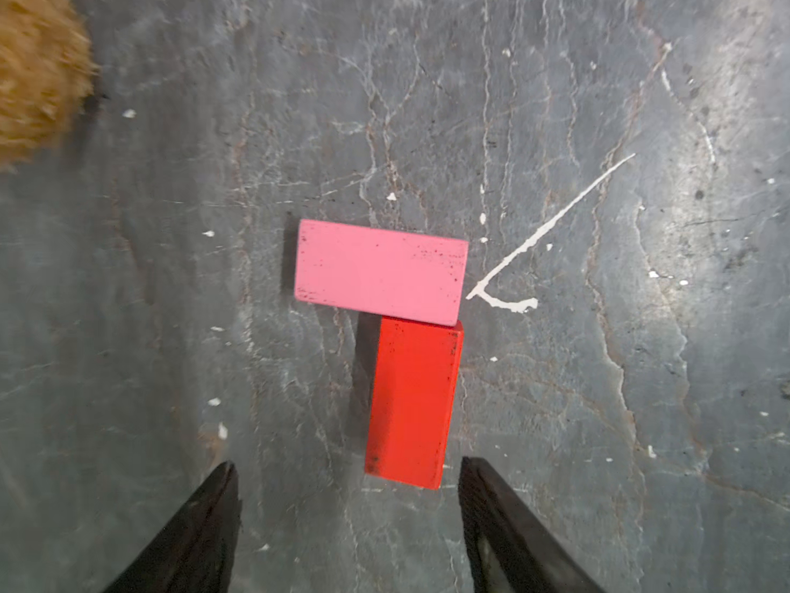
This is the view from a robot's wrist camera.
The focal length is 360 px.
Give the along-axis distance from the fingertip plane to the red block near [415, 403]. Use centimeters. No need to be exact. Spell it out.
four centimetres
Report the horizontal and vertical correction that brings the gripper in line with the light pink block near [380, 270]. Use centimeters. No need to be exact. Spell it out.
one centimetre right, three centimetres up
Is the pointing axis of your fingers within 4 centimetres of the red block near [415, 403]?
yes
